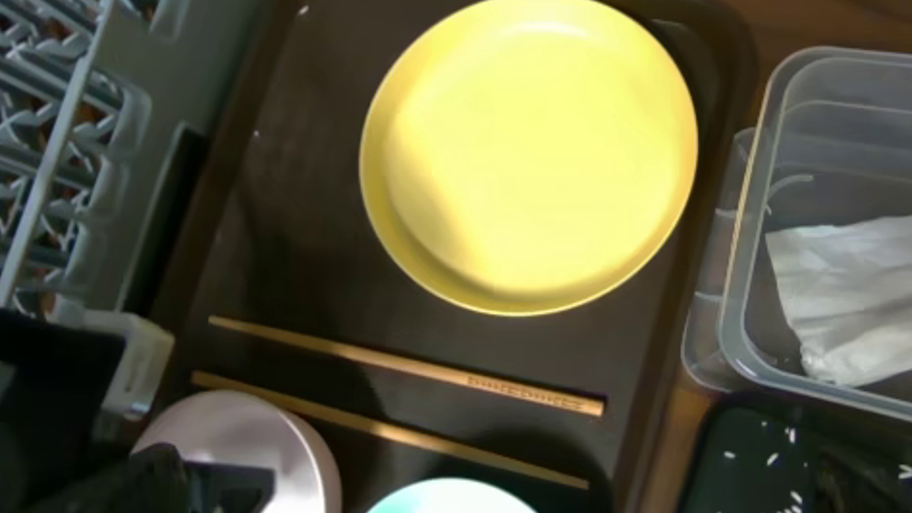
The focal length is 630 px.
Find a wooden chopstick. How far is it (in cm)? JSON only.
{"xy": [482, 382], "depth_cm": 34.3}
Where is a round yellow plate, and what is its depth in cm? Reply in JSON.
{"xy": [529, 141], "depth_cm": 36.1}
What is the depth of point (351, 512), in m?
0.35
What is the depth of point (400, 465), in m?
0.34
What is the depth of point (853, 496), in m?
0.08
